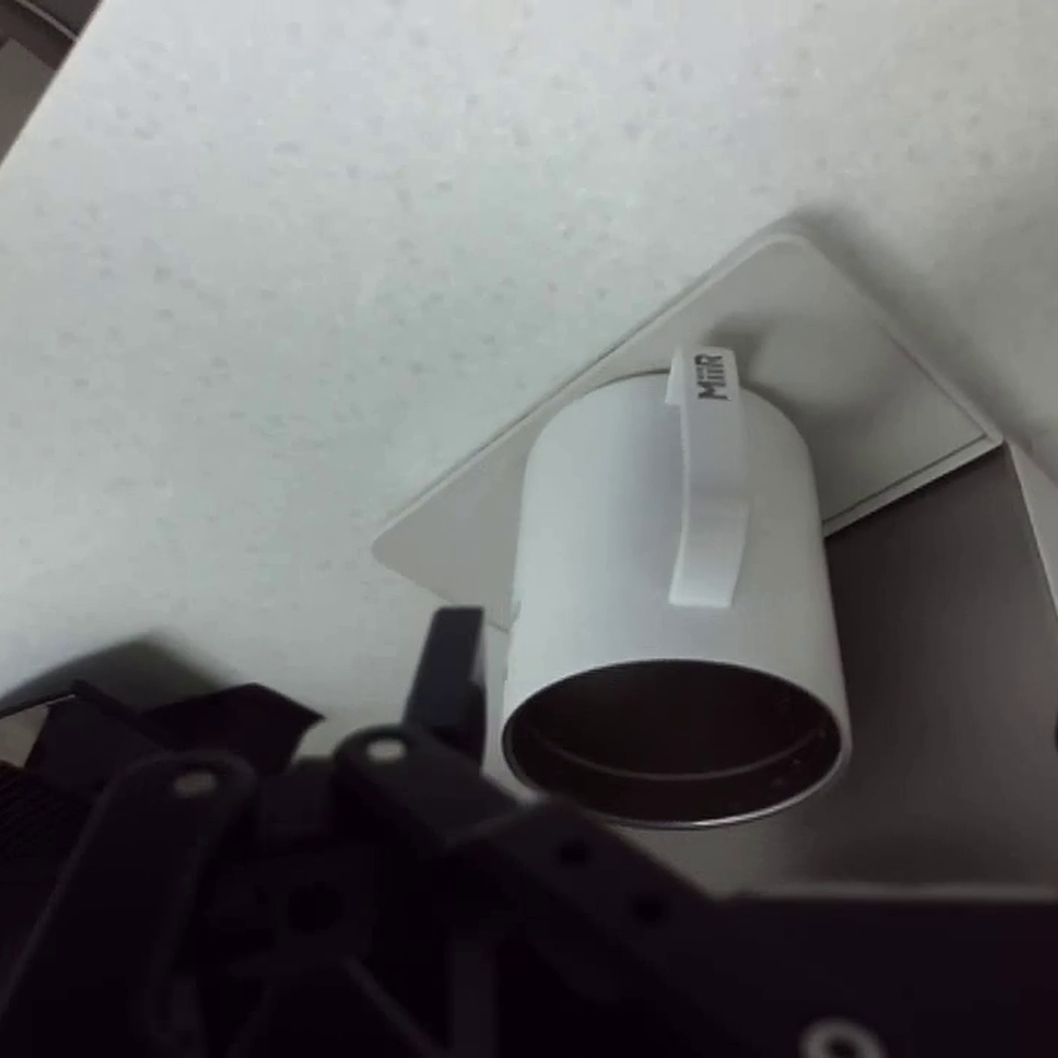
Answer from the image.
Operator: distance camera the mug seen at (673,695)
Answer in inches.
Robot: 11.7 in.
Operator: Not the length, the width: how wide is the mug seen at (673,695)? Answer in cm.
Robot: 7.8 cm.
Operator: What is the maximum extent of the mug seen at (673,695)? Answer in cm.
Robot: 12.3 cm.
